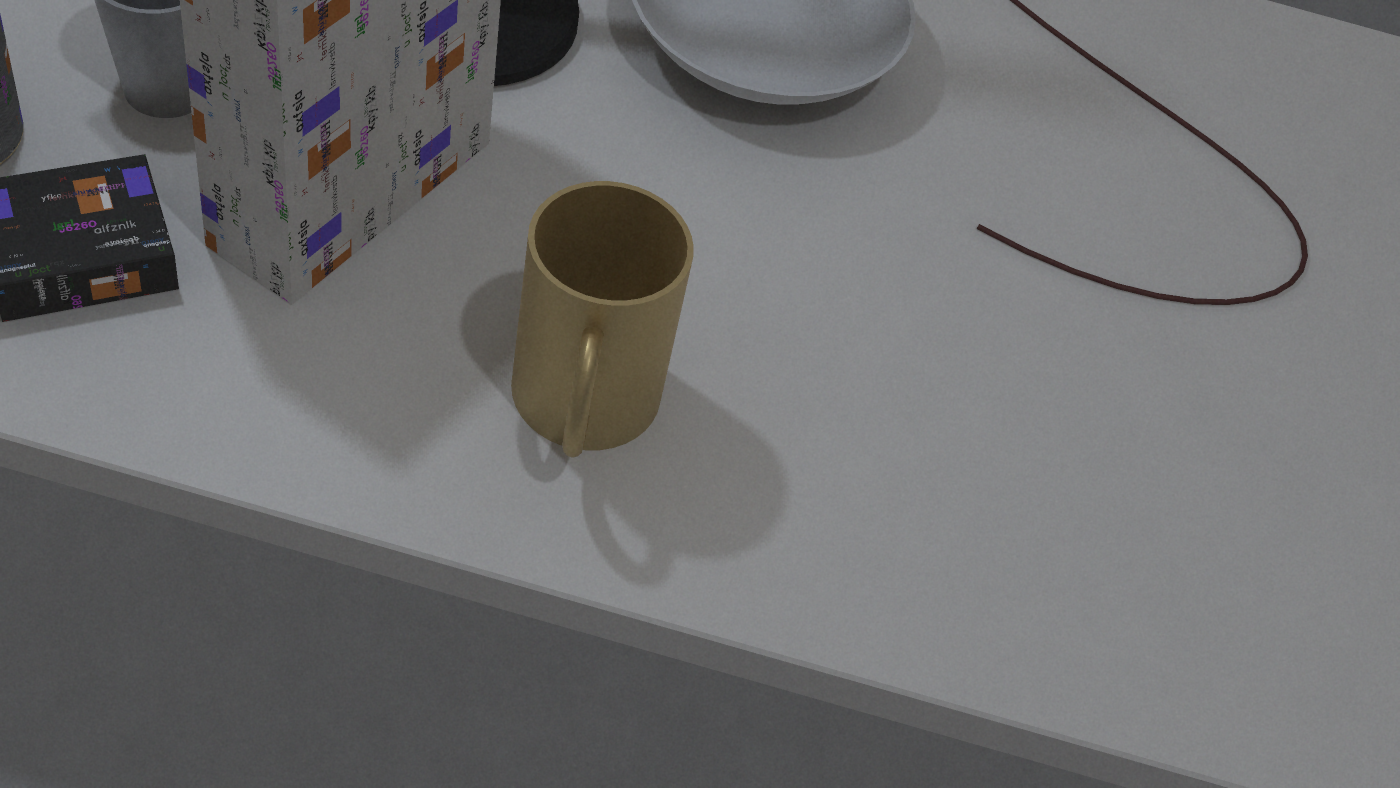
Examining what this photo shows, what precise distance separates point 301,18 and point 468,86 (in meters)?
0.177

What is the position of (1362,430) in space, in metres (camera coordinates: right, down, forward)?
(0.369, 0.020, 0.969)

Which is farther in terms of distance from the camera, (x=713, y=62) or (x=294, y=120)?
(x=713, y=62)

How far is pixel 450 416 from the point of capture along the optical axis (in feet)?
2.884

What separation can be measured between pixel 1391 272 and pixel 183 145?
2.332 feet

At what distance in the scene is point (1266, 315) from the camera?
3.318 feet

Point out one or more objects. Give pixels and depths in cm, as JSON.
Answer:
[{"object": "mug", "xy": [593, 333], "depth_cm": 79.8}]

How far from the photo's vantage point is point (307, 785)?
1.573 m

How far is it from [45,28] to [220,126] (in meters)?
0.233

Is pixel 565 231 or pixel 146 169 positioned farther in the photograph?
pixel 146 169

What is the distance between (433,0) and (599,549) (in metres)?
0.282

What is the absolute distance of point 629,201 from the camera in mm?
842

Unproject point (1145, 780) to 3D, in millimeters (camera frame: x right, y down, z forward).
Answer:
(213, 185, 834)

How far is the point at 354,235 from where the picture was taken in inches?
36.28

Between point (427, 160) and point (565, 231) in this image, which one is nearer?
point (565, 231)

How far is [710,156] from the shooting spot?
1020 mm

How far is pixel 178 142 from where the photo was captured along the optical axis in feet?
3.158

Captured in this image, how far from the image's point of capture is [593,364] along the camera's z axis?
2.595ft
